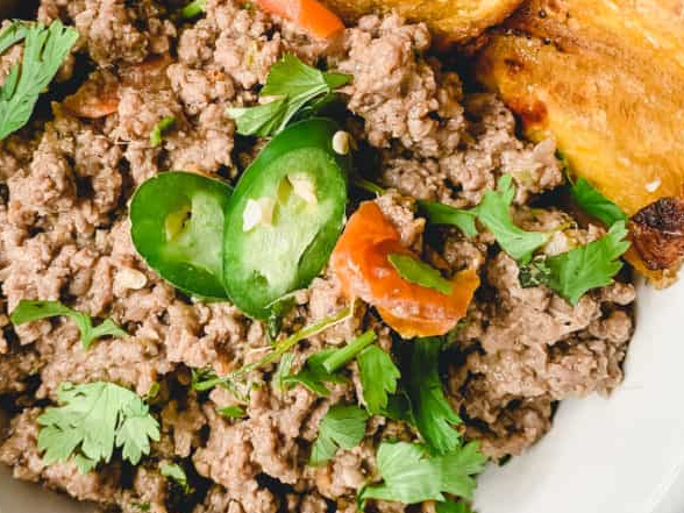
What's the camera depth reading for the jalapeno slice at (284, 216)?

The jalapeno slice at (284, 216) sits about 35.4 cm away.

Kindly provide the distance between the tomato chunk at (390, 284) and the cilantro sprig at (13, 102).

Close to 8.5 cm.

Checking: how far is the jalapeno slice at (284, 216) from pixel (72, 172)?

Looks like 4.7 cm.

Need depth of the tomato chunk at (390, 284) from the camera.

The camera is 34.9 cm from the tomato chunk at (390, 284).

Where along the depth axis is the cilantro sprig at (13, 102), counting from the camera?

It's 37.1 cm away.

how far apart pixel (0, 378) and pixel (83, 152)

roughly 5.1 cm

